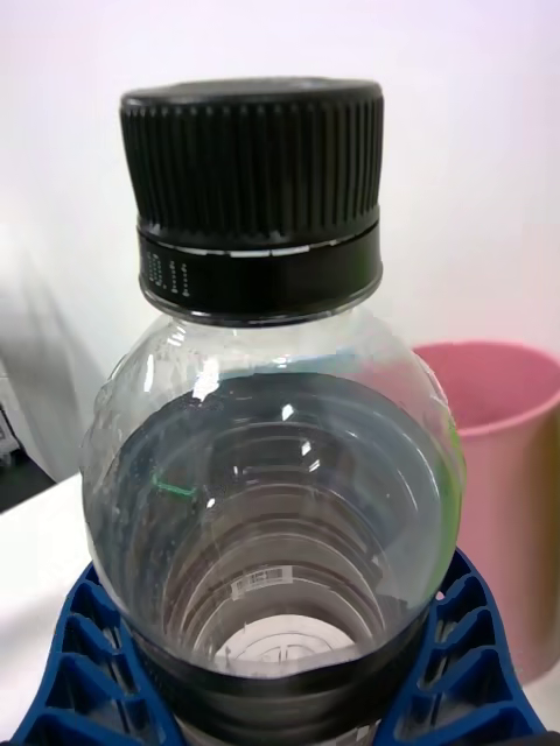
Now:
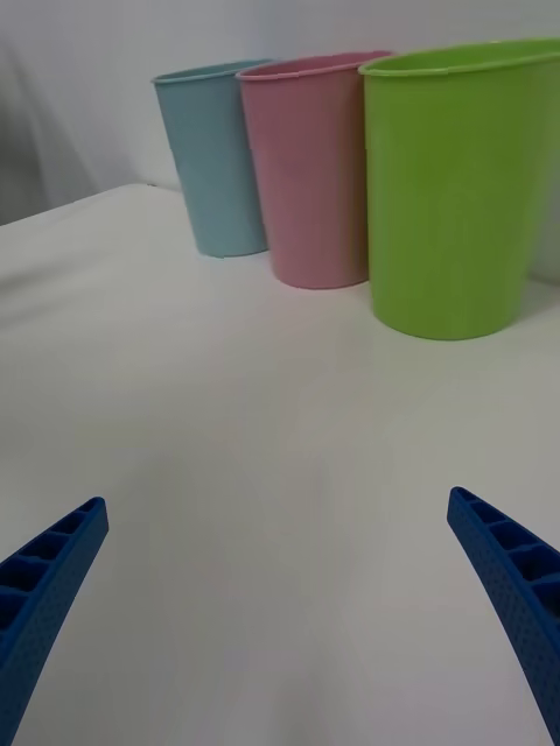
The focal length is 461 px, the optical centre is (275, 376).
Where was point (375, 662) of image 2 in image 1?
out of view
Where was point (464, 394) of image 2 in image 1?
out of view
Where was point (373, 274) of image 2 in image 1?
out of view
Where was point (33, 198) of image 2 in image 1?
[70, 422]
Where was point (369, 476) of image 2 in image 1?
out of view
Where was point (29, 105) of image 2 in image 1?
[70, 346]
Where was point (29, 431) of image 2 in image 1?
out of view
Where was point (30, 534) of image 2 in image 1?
out of view
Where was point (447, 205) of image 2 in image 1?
out of view
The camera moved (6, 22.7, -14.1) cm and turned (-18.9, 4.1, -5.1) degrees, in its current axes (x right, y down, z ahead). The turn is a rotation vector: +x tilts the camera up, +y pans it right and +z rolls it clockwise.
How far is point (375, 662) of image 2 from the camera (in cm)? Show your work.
In image 1: out of view, so can't triangulate
Depth ≈ 22.8 cm
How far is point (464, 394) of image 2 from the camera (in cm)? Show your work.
In image 1: out of view, so can't triangulate
Depth ≈ 37.1 cm
